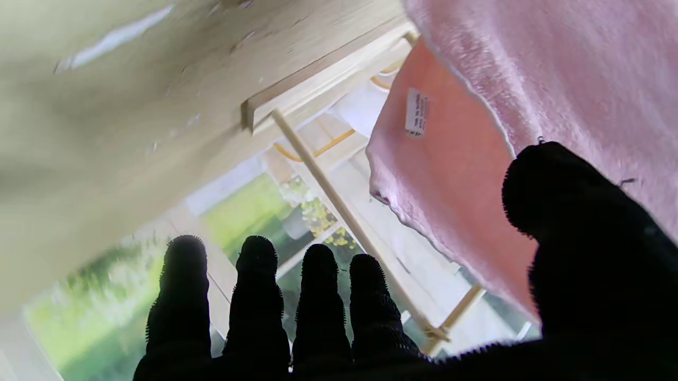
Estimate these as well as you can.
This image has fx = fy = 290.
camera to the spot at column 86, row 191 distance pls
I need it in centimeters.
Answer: About 29.1 centimetres
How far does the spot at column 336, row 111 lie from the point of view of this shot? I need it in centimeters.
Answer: About 67.6 centimetres
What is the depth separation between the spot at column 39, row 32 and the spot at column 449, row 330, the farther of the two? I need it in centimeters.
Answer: About 20.2 centimetres
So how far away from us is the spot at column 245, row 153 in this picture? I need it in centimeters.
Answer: About 52.8 centimetres
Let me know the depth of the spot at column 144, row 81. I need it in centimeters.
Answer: About 21.5 centimetres
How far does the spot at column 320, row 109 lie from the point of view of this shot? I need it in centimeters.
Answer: About 62.3 centimetres
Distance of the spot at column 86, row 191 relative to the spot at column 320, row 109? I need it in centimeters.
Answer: About 44.1 centimetres
